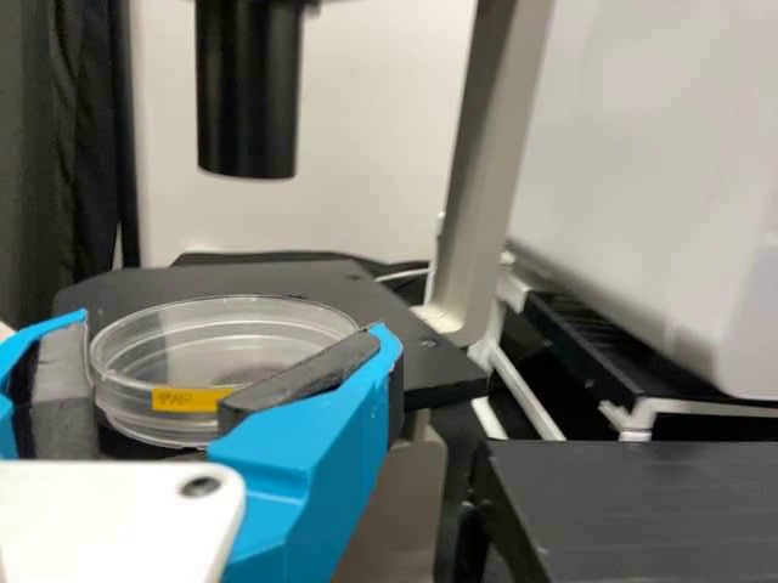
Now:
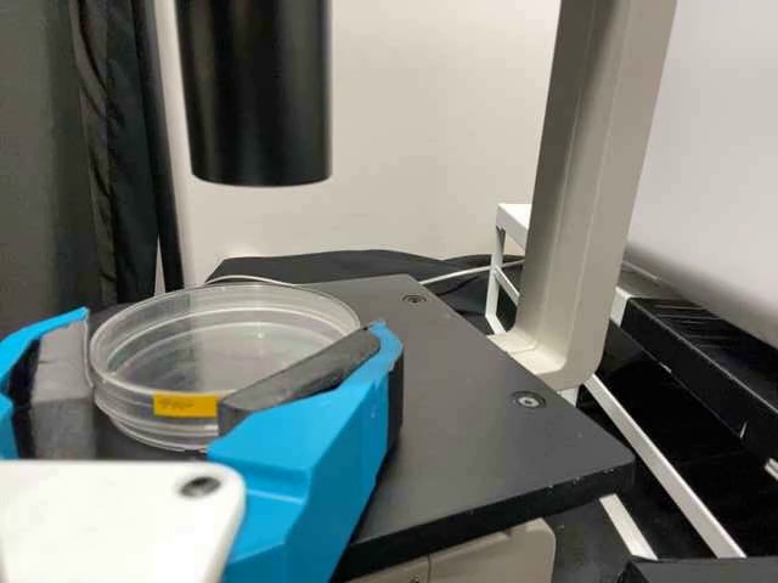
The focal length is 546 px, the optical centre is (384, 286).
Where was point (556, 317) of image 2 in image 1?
[457, 292]
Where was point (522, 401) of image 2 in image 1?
[424, 343]
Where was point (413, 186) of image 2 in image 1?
[361, 195]
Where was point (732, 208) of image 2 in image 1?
[591, 220]
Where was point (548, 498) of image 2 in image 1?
[433, 395]
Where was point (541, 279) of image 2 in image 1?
[447, 266]
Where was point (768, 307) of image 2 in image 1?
[610, 293]
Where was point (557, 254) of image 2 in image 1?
[459, 245]
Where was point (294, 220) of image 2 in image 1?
[249, 219]
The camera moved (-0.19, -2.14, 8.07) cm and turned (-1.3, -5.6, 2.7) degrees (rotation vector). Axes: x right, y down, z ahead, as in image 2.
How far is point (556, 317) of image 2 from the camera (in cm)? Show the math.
Same point in image 1: (457, 292)
Lens distortion: small
Corrected for the turn = (457, 292) rotated by (1.3, 5.6, -2.7) degrees = (512, 275)
Disparity in x = 512 - 556 = -44 px
Pixels from centre = 512 - 384 = 128 px
Depth = (focal length · move right - pixels from centre · move ahead) / disparity = (546 · (-0.19) - 128 · 8.07) / (-44) = (-103.74 - 1032.96) / (-44) = -1136.7 / (-44) = 25.8 cm
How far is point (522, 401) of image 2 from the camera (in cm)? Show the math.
Same point in image 1: (424, 343)
Lens distortion: small
Corrected for the turn = (424, 343) rotated by (1.3, 5.6, -2.7) degrees = (480, 328)
Disparity in y = 328 - 401 = -73 px
Pixels from centre = 328 - 286 = 42 px
Depth = (focal length · move down - pixels from centre · move ahead) / disparity = (546 · (-2.14) - 42 · 8.07) / (-73) = (-1168.44 - 338.94) / (-73) = -1507.38 / (-73) = 20.6 cm
